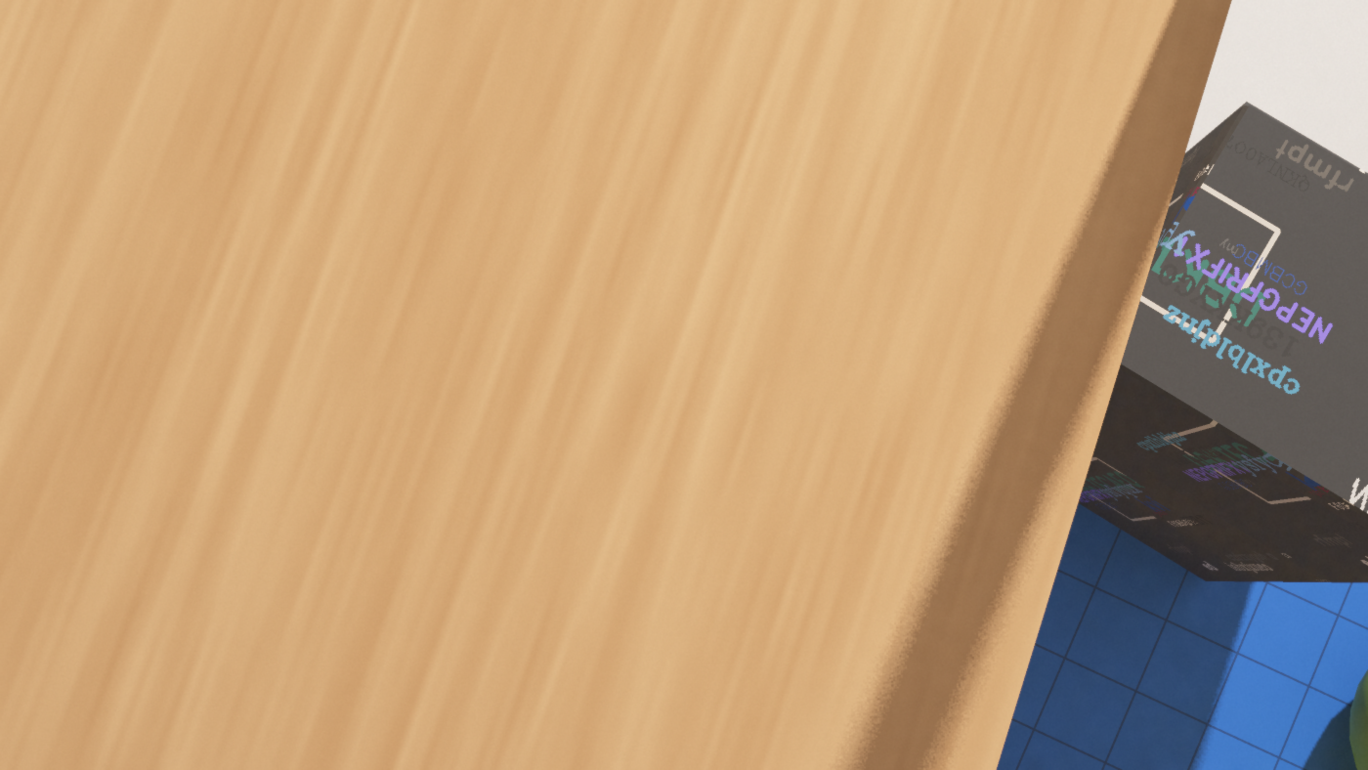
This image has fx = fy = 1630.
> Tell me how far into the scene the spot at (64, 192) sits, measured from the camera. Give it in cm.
22.0
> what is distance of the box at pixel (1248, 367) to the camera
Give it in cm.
31.8
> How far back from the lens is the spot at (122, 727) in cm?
21.2
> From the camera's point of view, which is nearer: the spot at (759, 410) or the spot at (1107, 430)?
spot at (759, 410)
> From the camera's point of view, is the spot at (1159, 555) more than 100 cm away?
no
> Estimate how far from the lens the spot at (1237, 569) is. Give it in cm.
43.3
